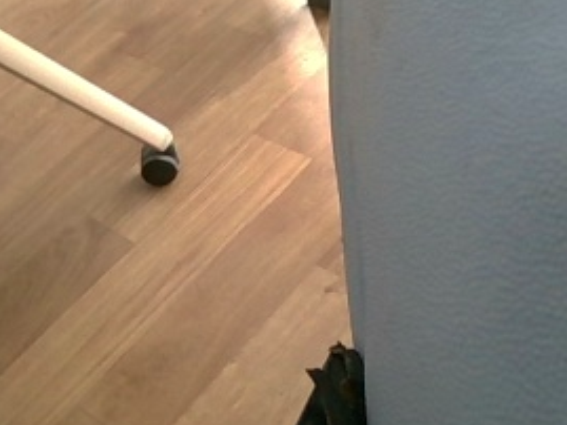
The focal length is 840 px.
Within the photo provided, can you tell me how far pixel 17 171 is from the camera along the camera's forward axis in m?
1.15

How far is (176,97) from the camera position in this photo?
3.866 feet

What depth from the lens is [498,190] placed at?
0.223ft

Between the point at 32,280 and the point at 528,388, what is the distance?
3.249ft

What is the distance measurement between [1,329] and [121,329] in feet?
0.49

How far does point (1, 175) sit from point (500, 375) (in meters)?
1.15

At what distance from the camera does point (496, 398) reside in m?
0.07

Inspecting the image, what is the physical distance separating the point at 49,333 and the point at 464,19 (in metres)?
0.93

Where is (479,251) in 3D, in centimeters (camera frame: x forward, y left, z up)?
(7.0, -1.6, -0.3)

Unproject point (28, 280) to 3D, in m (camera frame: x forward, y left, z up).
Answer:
(1.006, 0.302, -0.081)

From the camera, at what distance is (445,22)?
7.2cm

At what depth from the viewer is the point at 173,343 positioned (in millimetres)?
894

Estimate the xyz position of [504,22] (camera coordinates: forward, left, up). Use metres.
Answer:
(0.068, -0.018, 0.016)

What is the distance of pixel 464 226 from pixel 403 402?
1.7cm

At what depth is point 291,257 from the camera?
3.088ft

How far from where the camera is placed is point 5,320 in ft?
3.18

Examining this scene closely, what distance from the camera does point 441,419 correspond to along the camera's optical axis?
73 mm

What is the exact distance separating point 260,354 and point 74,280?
262mm
